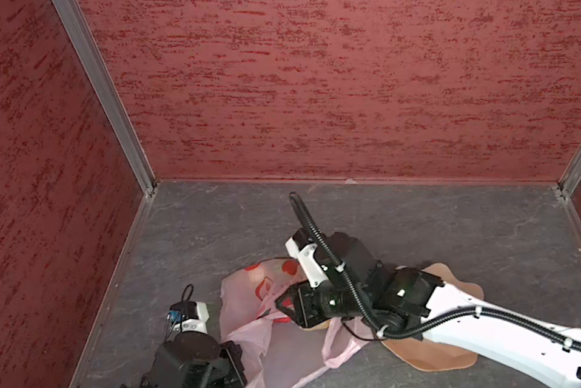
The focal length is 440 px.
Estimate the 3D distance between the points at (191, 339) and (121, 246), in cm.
73.1
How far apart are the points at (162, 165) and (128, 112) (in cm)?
18.0
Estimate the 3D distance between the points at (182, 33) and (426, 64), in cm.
53.1
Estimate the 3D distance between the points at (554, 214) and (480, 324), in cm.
82.3
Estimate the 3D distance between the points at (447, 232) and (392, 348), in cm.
38.8
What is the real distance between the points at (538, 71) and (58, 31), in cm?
102.9
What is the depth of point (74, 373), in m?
0.944
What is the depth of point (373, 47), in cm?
95.1
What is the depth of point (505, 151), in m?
1.186
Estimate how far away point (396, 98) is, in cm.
105.7
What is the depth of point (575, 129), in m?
1.138
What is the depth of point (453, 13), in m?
0.896
